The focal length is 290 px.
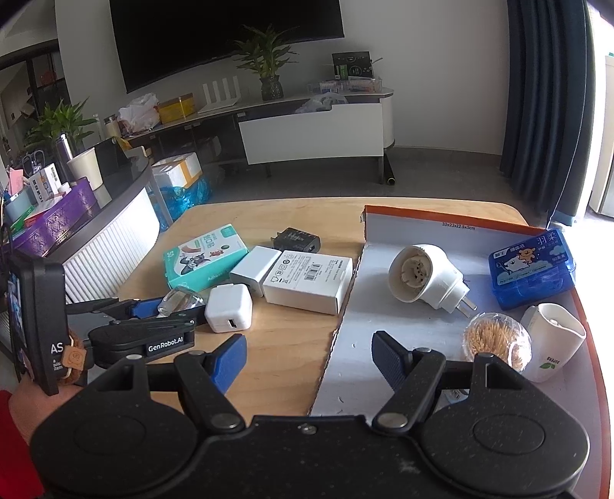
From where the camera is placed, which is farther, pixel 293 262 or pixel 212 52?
pixel 212 52

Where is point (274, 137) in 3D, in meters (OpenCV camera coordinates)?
(-0.143, -0.554, 1.105)

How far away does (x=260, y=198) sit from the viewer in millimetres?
1334

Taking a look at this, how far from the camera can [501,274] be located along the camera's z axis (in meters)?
0.222

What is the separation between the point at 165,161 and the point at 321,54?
0.977 m

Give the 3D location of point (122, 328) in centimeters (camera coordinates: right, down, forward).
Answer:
(-14.0, 4.4, 17.9)

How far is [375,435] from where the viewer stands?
0.172 feet

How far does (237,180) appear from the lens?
60.69 inches

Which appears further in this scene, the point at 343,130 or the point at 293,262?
the point at 343,130

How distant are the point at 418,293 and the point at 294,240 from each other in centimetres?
15.3

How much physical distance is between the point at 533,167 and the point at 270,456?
1.418 metres

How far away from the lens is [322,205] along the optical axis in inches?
16.63

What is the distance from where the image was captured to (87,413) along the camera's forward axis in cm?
4.7

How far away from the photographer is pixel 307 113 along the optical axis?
3.322 feet

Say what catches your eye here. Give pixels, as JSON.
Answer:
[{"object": "red sleeve", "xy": [15, 445]}]

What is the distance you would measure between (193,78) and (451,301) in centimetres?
176.5

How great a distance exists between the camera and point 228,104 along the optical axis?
1296 mm

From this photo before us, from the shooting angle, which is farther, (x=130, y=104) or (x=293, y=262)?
(x=130, y=104)
